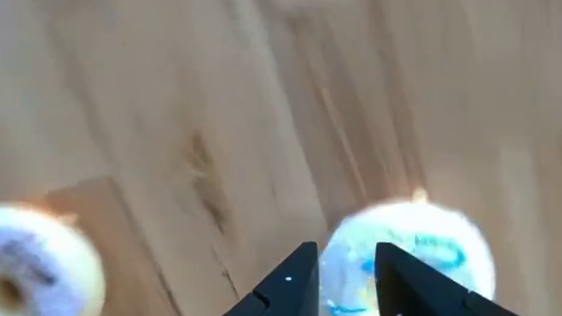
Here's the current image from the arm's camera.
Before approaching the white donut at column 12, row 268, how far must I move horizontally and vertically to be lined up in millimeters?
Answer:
left by 149 mm and down by 39 mm
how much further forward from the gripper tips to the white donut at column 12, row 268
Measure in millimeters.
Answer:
56 mm
